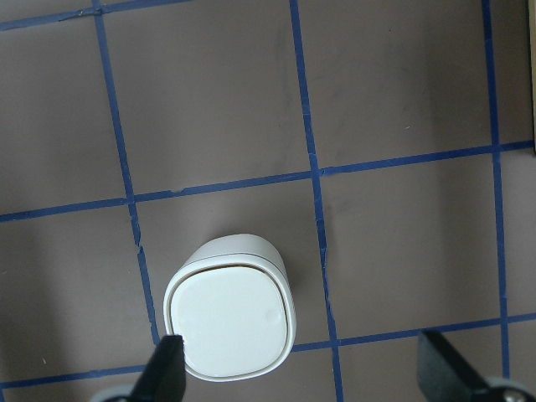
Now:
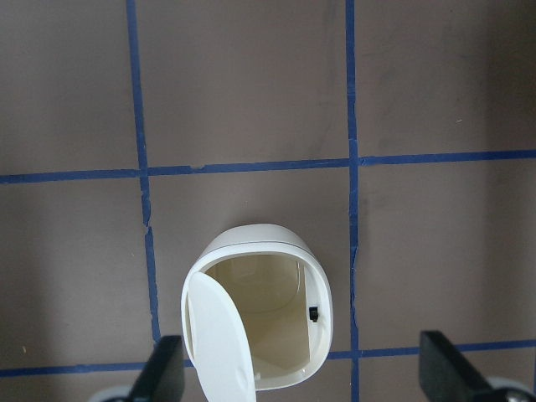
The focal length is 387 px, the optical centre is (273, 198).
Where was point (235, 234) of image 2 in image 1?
[212, 247]
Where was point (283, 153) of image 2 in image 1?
[251, 171]
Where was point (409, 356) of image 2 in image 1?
[384, 341]
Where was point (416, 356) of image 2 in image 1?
[390, 341]
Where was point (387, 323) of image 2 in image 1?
[360, 314]
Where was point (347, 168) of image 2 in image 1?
[309, 180]
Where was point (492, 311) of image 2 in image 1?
[456, 295]
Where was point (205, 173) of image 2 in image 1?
[184, 195]
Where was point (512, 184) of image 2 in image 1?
[462, 180]
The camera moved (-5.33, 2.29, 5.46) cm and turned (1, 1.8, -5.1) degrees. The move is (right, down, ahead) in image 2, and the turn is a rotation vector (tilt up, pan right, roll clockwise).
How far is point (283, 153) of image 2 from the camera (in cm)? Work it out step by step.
Match in image 1: (251, 171)
Lens distortion: small
Corrected for the turn = (251, 171) rotated by (-1, -1.8, 5.1) degrees = (241, 175)
Shift in x = 241 − 283 = -42 px
Pixels from centre = 241 − 273 = -32 px
Depth = (focal length × move right − pixels from centre × move ahead) / shift = (387 × (-5.33) − (-32) × 5.46) / (-42) = (-2062.71 − (-174.72)) / (-42) = -1887.99 / (-42) = 45.0 cm
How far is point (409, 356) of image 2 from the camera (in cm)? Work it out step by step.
Match in image 1: (384, 341)
Lens distortion: small
Corrected for the turn = (384, 341) rotated by (-1, -1.8, 5.1) degrees = (358, 356)
Shift in x = 358 − 409 = -51 px
Pixels from centre = 358 − 273 = 85 px
Depth = (focal length × move right − pixels from centre × move ahead) / shift = (387 × (-5.33) − 85 × 5.46) / (-51) = (-2062.71 − 464.1) / (-51) = -2526.81 / (-51) = 49.5 cm
